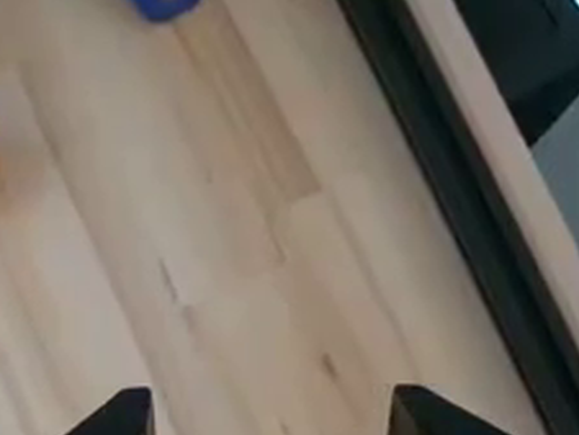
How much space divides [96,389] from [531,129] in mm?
516

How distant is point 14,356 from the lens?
12.98 inches

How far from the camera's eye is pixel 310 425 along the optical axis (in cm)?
32.5

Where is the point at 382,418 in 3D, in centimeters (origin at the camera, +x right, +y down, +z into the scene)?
(3.5, 7.8, 32.6)

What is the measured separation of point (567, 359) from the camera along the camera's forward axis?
31.5 centimetres

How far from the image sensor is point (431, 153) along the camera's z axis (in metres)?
0.334

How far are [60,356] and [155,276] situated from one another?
0.051m

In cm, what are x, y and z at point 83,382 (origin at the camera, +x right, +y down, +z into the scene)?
(-8.4, 6.7, 32.8)

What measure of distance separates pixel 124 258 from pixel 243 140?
2.69 inches

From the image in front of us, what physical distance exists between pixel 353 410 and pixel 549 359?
75 millimetres

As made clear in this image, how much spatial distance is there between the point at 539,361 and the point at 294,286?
95 mm

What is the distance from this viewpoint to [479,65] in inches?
13.77

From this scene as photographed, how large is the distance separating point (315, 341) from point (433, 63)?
116mm

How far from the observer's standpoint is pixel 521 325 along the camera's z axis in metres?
0.319

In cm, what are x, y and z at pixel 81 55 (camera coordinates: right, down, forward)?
(-8.9, -6.8, 35.3)

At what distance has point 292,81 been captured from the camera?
35.0cm

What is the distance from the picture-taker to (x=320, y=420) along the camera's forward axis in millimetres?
326

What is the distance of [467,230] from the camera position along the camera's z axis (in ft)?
1.075
